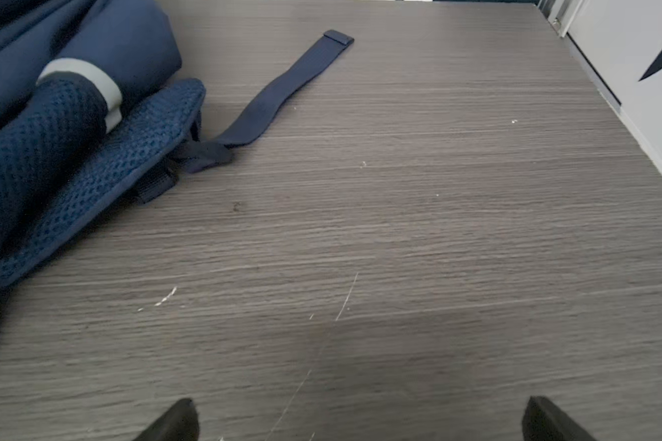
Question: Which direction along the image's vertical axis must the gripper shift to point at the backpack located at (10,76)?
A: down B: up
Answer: B: up

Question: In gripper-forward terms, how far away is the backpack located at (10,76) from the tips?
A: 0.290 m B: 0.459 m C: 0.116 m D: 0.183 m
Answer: C: 0.116 m

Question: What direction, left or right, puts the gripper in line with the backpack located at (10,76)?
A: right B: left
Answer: B: left

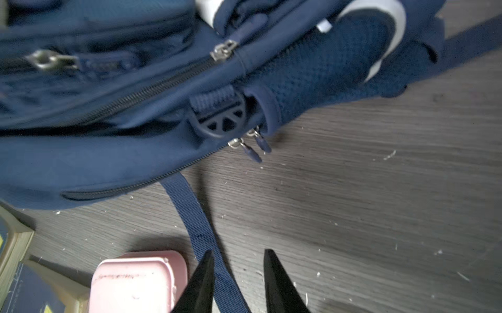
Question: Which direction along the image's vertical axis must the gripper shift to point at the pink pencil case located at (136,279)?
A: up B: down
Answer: B: down

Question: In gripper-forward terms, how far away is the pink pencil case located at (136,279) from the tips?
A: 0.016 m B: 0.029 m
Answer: B: 0.029 m

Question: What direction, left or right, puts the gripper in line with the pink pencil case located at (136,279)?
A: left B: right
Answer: A: left

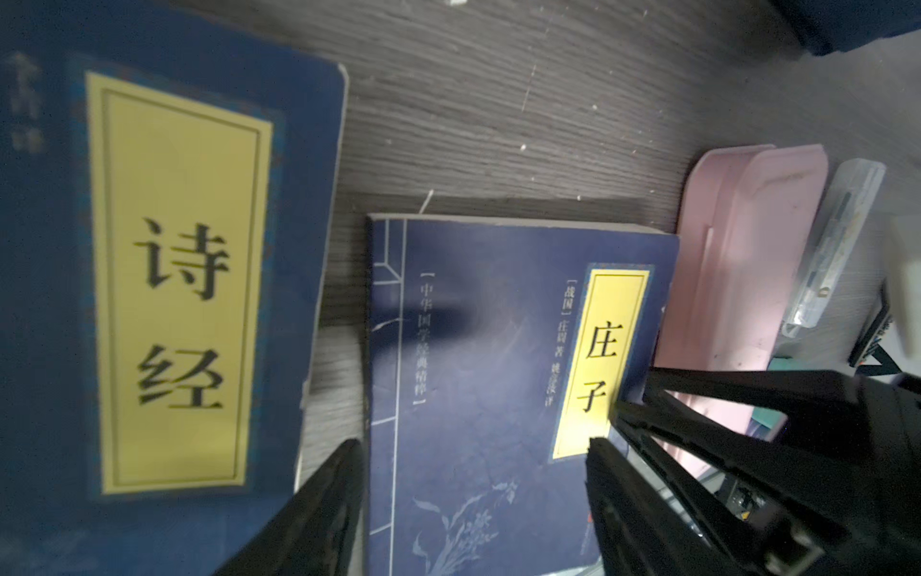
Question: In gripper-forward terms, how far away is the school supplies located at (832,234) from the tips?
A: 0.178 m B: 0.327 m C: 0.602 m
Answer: A: 0.178 m

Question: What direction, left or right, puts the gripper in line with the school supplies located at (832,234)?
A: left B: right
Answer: B: right

